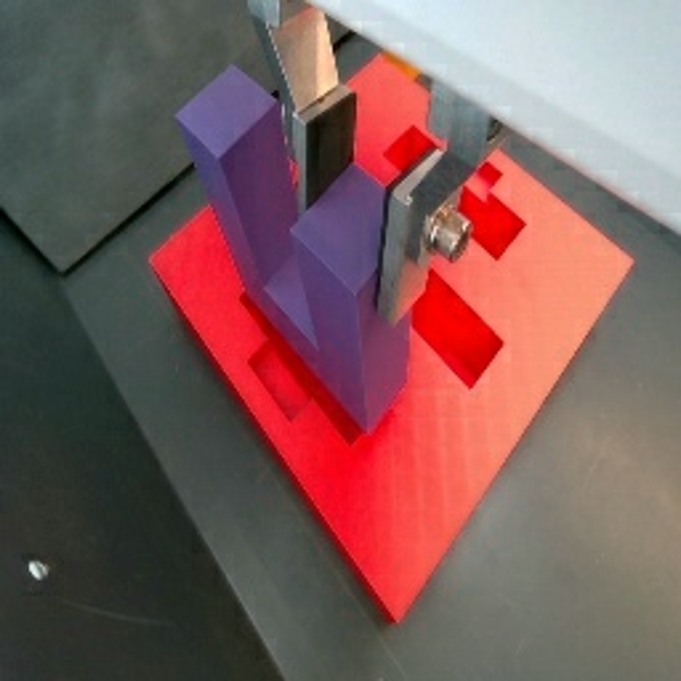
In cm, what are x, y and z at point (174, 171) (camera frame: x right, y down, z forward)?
(-14.3, -11.7, 37.4)

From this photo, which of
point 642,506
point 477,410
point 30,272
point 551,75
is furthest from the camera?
point 30,272

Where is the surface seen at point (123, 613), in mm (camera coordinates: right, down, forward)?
(-90, 87, 178)

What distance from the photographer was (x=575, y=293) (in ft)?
0.851

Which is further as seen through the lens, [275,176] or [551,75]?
[275,176]

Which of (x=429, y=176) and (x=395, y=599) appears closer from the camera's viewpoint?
(x=429, y=176)

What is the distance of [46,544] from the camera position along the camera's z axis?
169 millimetres

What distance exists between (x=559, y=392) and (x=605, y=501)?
0.194 feet

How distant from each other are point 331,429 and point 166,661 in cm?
11.2

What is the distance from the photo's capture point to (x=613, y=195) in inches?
13.96

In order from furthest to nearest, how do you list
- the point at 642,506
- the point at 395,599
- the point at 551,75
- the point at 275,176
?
the point at 642,506
the point at 395,599
the point at 275,176
the point at 551,75

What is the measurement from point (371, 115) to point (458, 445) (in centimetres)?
20.3

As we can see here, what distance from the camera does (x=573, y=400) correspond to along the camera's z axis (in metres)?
0.290

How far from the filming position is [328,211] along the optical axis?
0.452ft

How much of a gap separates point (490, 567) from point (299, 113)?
228mm

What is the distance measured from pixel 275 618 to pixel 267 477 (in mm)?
65

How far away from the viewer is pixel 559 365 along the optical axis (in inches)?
9.56

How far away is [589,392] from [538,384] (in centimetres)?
8.2

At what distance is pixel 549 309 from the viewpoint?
0.257 m

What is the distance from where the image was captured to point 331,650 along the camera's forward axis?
9.46 inches

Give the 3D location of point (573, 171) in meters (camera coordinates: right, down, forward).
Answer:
(0.213, -0.114, 0.366)

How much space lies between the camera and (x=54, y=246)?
33.7cm

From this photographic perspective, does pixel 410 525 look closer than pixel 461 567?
Yes
